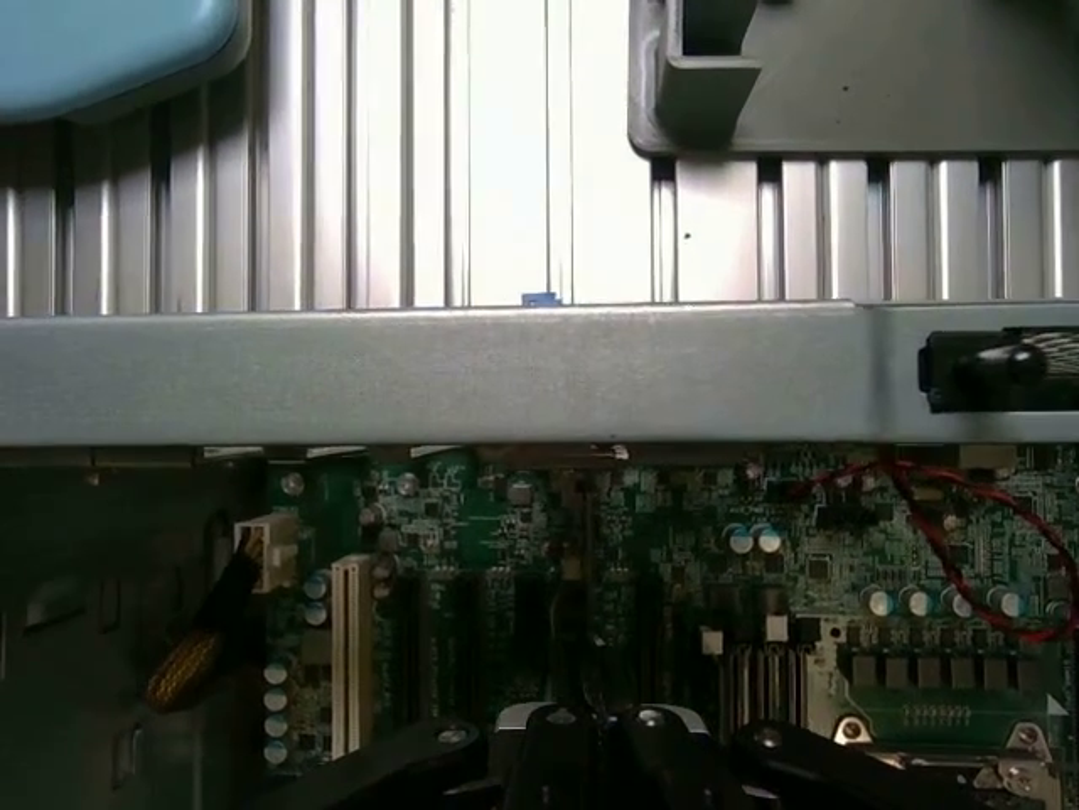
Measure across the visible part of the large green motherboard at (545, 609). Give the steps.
True size: about 25.2 cm
Edges: (265, 597), (999, 631)
Apparent size = sqrt((999 - 265)^2 + (631 - 597)^2) = 735 px
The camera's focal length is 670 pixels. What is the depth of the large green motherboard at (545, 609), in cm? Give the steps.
Distance = focal length * true size / apparent size = 670 * 25.2 / 735 = 23.0 cm
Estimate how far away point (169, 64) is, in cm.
22.5
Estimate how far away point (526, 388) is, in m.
0.079
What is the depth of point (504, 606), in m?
0.231
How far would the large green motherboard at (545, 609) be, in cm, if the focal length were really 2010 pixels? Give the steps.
Distance = focal length * true size / apparent size = 2010 * 25.2 / 735 = 68.9 cm
